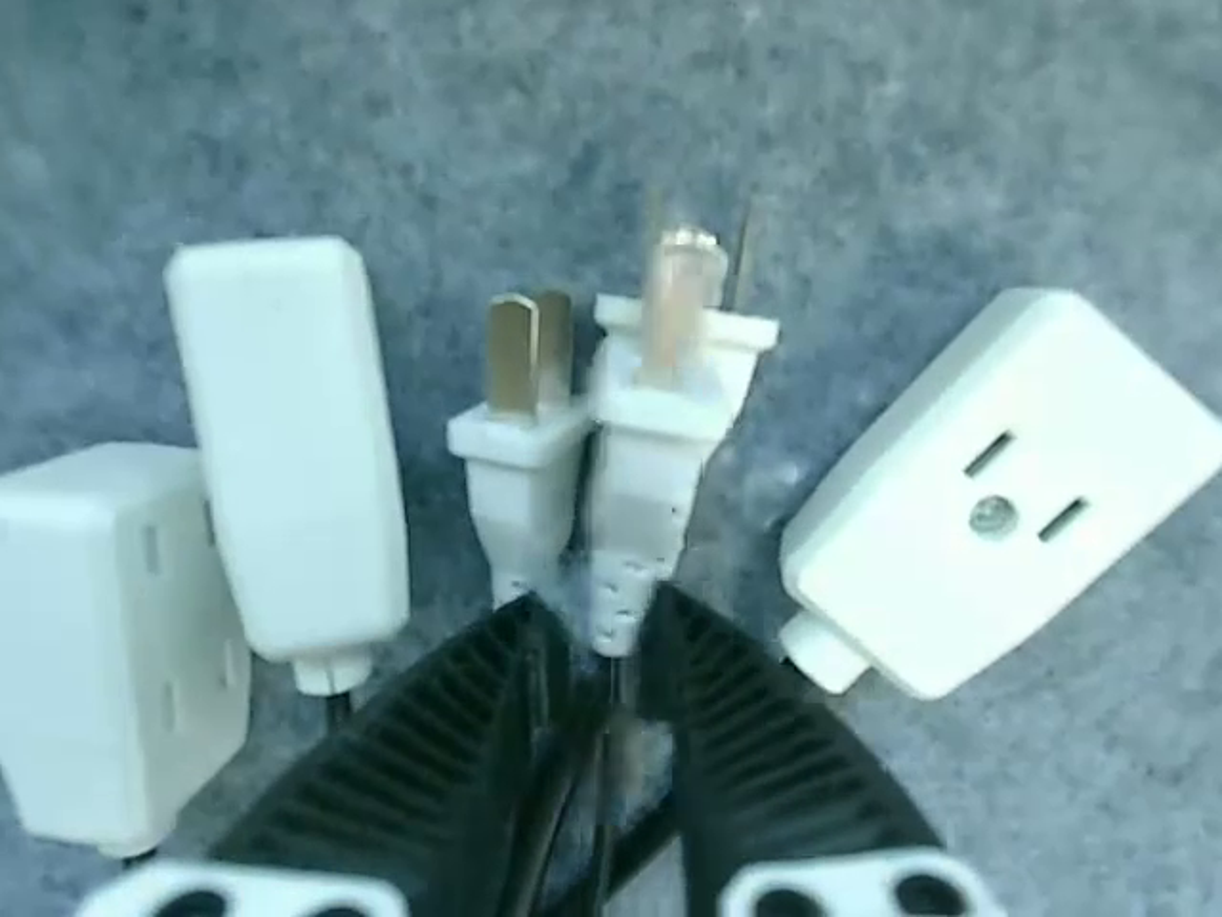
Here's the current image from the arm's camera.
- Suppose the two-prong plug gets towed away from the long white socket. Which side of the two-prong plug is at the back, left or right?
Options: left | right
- left
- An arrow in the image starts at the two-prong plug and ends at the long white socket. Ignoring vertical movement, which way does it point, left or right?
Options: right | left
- left
